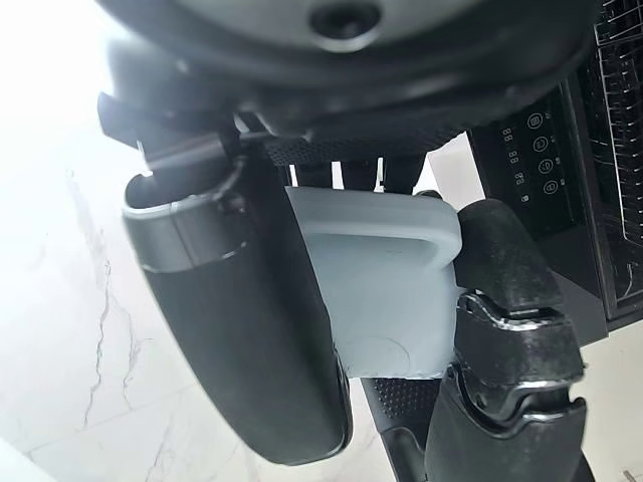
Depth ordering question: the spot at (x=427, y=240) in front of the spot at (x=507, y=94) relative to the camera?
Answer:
No.
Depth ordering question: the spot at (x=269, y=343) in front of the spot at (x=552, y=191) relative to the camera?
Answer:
Yes.
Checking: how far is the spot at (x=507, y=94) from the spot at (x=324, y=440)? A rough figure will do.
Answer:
3 in.
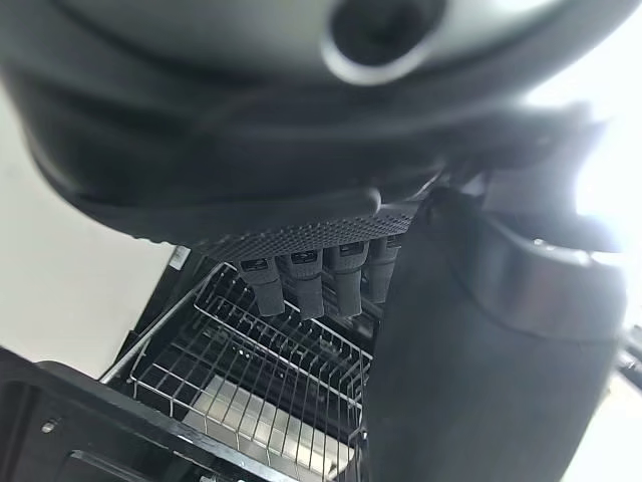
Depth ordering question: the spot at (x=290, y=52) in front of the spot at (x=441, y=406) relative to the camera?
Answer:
Yes.
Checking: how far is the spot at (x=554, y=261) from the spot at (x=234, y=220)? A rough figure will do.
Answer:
3 in.
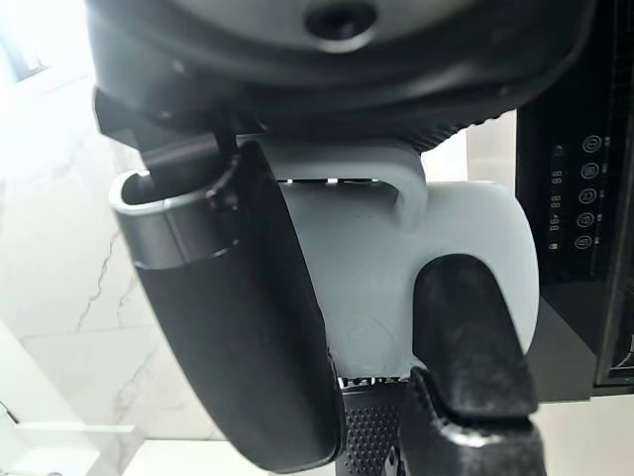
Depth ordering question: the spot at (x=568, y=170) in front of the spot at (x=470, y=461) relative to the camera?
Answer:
No.
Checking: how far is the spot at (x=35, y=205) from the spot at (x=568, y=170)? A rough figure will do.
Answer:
44 in.
